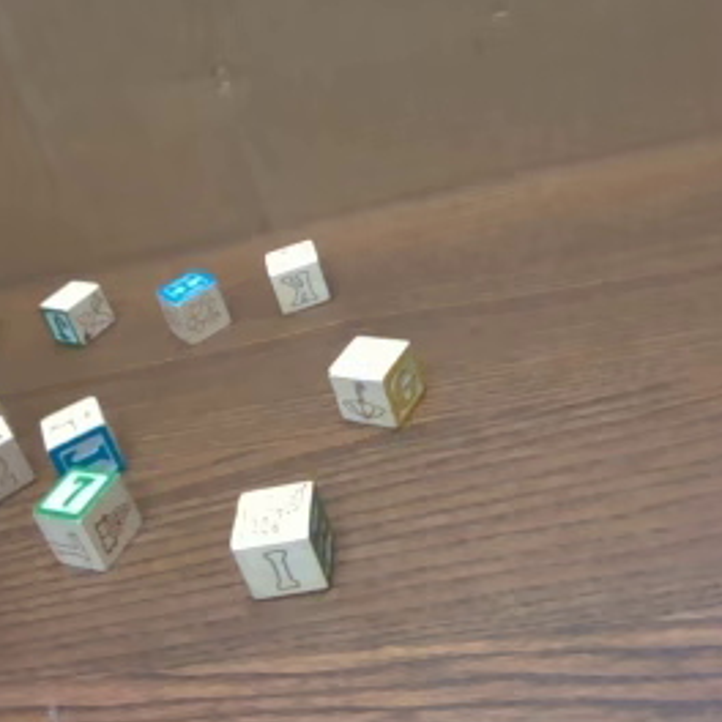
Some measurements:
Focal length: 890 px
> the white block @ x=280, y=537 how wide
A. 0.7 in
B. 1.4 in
B. 1.4 in
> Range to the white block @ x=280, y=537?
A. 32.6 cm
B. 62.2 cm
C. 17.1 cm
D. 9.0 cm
A. 32.6 cm
